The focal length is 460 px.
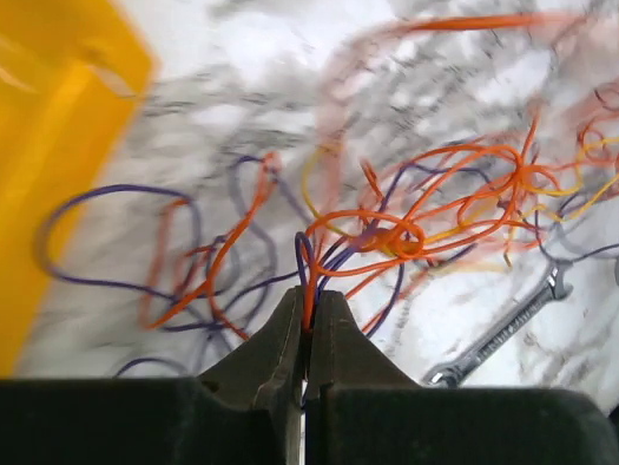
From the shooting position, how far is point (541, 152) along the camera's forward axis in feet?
0.964

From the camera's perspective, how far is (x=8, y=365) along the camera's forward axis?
0.131 metres

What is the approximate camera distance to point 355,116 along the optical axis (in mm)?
220

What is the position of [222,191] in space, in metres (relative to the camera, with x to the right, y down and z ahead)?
(-0.035, -0.016, 0.191)

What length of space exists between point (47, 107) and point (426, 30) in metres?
0.186

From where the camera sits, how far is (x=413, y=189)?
24.1 cm

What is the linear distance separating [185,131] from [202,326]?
78mm

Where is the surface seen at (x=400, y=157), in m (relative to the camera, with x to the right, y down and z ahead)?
(0.047, -0.038, 0.235)

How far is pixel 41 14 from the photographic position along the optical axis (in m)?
0.121

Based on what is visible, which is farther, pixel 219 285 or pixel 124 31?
pixel 219 285

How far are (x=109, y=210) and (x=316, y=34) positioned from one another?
11.5cm

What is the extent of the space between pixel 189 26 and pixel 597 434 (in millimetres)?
187

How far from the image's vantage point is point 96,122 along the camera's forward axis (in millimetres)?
133

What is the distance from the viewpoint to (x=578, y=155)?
31.5cm

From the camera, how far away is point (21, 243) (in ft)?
0.404

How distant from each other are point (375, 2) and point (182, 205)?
0.436 feet

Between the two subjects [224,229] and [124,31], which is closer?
[124,31]

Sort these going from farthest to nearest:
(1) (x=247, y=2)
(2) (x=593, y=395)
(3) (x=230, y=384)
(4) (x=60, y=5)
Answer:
(2) (x=593, y=395) → (1) (x=247, y=2) → (4) (x=60, y=5) → (3) (x=230, y=384)

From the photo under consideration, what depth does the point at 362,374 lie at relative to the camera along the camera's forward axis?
79 millimetres

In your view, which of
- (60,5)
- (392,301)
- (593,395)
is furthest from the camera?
(593,395)

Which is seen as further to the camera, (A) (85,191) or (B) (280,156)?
(B) (280,156)

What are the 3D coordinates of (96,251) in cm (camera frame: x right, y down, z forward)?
(-7.6, 0.7, 17.0)

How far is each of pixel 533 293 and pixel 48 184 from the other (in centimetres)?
28.5
